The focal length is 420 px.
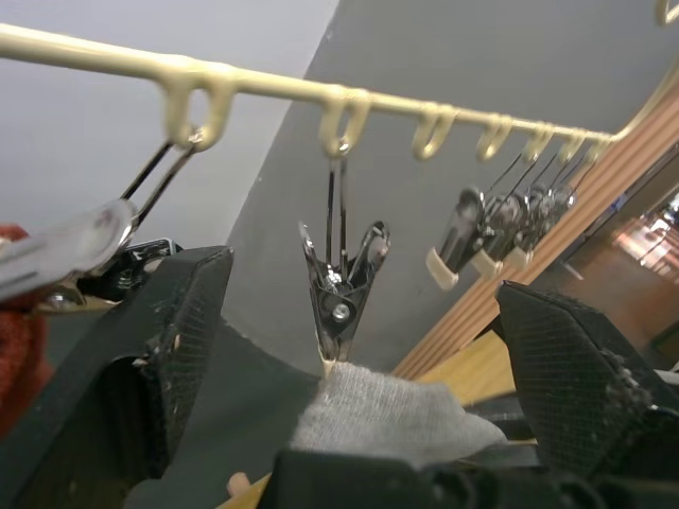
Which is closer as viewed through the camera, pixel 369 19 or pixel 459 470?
pixel 459 470

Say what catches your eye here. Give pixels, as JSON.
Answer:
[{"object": "metal clip", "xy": [340, 286]}]

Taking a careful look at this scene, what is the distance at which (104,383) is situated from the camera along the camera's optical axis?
0.197ft

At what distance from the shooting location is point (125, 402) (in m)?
0.06

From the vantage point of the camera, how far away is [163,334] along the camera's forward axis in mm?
65

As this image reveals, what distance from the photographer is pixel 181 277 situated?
0.08 m

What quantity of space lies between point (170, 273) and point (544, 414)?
80 millimetres

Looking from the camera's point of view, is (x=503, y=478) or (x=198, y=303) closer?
(x=503, y=478)

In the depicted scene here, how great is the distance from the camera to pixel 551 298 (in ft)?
0.30

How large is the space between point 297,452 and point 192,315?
32 mm

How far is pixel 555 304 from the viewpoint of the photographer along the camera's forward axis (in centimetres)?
8.7

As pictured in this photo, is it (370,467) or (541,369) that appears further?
(541,369)

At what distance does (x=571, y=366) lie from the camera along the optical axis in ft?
0.26

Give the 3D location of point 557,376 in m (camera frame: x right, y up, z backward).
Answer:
(0.043, -0.024, -0.082)

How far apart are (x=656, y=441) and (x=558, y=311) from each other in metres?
0.03

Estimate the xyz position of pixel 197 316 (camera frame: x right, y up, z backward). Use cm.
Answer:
(-2.7, -1.1, -7.8)

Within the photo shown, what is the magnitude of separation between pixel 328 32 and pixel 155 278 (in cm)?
90.5

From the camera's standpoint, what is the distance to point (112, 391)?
0.06m
